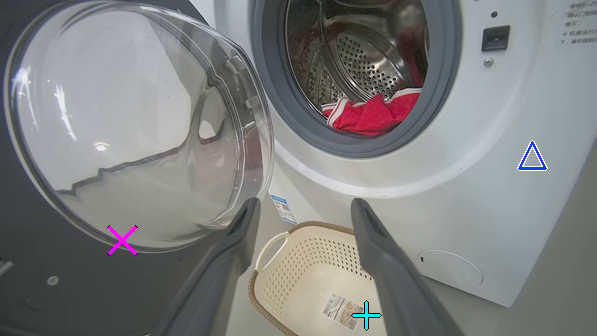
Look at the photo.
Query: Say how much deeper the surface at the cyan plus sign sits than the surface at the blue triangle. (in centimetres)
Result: About 22.1 centimeters.
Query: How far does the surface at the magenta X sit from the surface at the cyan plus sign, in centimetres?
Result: About 45.2 centimeters.
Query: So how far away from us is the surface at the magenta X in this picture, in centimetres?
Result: About 19.3 centimeters.
